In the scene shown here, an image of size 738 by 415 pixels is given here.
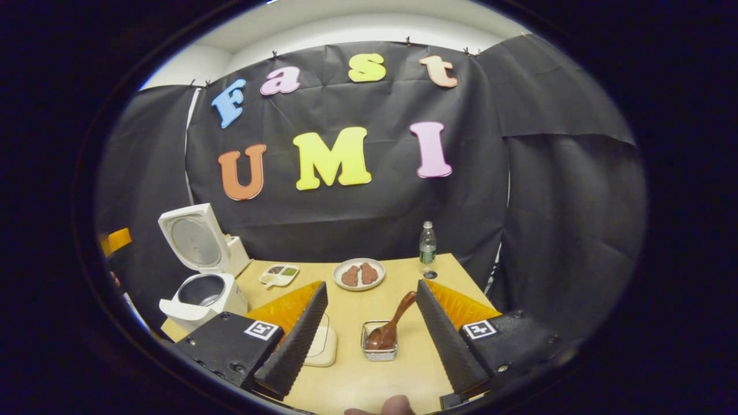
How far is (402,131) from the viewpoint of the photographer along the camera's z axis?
0.814 m

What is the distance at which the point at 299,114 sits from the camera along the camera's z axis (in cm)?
76.9

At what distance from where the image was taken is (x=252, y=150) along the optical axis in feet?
2.520

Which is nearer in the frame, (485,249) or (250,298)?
(250,298)

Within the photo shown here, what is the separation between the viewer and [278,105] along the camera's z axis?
2.417 ft

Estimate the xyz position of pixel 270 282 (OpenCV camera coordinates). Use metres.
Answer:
(-0.405, 0.326, 0.624)

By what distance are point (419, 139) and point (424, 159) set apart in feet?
0.389

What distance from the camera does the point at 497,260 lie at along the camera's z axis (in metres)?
0.913

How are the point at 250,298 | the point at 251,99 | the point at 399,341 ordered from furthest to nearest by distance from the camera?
1. the point at 251,99
2. the point at 250,298
3. the point at 399,341

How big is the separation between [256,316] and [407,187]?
82.6 centimetres

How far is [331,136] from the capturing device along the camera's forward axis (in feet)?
2.663

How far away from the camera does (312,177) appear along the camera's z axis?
835 millimetres

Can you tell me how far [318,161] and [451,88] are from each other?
2.880 ft

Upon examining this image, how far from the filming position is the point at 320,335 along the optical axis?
360mm

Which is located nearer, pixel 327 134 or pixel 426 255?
pixel 426 255

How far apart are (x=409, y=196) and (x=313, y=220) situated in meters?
0.472

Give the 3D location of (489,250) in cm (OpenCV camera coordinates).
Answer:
(70.3, 26.0, 91.9)

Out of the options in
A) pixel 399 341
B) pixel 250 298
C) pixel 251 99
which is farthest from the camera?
pixel 251 99

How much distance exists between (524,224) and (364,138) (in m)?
0.949

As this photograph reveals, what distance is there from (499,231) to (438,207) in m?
0.438

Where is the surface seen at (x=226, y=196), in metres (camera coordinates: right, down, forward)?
(-0.777, -0.095, 0.781)

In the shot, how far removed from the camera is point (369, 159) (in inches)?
32.96
